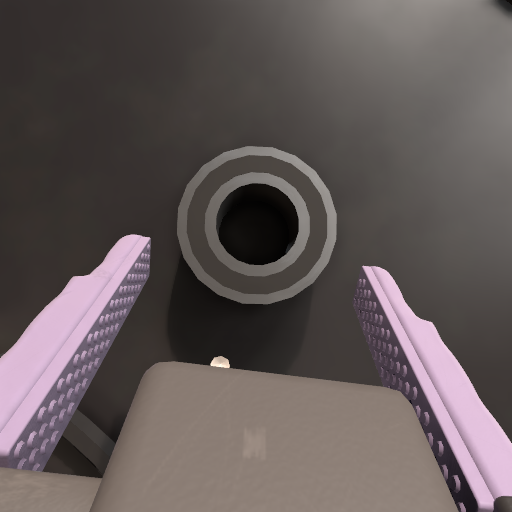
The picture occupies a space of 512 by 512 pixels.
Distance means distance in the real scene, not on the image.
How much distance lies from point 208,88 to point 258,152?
63mm

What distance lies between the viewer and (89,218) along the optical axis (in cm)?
22.3

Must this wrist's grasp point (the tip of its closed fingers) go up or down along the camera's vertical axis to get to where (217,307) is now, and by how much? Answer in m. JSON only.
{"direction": "down", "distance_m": 0.021}

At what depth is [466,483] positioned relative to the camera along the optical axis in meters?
0.08

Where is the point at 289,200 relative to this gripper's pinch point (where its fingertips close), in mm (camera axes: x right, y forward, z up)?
(16, 28, 31)

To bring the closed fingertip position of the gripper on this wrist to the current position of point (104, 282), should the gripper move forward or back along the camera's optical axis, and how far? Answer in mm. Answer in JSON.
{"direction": "back", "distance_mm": 43}

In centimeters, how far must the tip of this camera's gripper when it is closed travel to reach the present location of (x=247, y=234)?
6.0

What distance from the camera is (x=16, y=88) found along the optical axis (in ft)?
0.75

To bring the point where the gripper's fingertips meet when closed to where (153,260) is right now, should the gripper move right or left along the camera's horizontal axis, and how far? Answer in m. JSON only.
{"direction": "left", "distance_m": 0.052}

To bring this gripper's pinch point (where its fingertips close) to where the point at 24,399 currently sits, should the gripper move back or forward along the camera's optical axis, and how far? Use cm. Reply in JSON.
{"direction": "back", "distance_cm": 8.6}

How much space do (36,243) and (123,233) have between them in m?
0.04

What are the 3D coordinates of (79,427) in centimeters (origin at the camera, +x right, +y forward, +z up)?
(-8.2, 20.0, -8.0)

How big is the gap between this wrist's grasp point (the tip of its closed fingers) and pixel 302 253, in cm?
3.2

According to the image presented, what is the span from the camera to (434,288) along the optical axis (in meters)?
0.23

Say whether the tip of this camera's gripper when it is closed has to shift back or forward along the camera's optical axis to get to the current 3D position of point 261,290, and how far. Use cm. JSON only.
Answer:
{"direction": "forward", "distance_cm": 2.1}

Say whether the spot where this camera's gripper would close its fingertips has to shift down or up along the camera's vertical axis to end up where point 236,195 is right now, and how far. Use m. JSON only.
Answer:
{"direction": "up", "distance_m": 0.035}

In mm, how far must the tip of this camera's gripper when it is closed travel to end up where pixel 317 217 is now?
44

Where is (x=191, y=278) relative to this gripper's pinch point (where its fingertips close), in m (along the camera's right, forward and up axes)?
(-0.033, 0.054, -0.006)

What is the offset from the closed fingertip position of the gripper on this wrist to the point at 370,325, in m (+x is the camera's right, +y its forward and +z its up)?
(0.040, -0.022, -0.018)
